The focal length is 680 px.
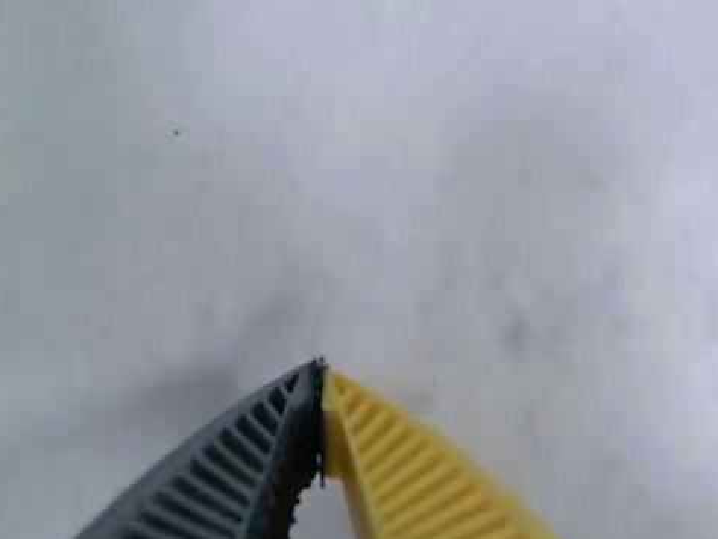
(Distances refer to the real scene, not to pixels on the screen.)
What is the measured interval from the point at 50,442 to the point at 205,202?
0.05 m

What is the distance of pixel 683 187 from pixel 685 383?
40 millimetres

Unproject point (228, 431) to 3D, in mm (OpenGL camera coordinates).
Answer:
(-20, -25, -106)

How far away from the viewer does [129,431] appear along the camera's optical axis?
5.21 inches

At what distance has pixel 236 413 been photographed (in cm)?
11.1

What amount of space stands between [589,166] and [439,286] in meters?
0.04

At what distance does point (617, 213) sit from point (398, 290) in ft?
0.16

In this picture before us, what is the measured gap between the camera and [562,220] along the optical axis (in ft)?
0.46

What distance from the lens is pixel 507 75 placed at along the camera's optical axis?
0.461 ft

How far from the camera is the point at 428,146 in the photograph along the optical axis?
0.14 m

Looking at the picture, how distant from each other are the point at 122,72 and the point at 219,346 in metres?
0.06

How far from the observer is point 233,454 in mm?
102

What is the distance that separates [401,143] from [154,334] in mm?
62

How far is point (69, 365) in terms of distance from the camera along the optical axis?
0.13 meters

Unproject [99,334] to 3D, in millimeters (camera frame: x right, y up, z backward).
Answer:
(-50, -13, -133)

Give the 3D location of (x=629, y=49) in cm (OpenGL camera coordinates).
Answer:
(5.6, 4.6, -14.2)

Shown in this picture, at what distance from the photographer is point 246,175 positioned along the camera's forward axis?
0.14m

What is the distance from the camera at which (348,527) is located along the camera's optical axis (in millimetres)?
134
